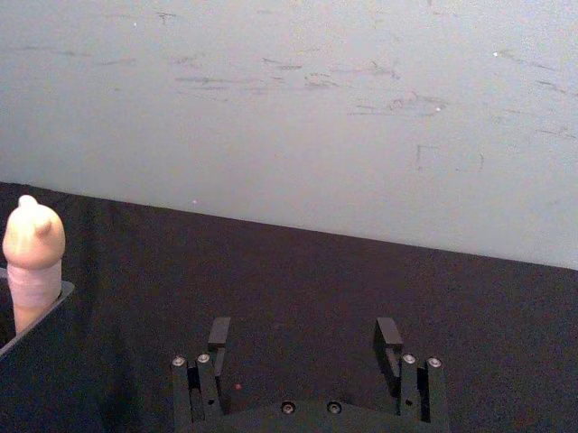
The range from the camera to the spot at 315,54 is 34.1 cm.
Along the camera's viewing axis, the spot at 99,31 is 37.1 cm out.
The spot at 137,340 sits 27.3 cm from the camera.
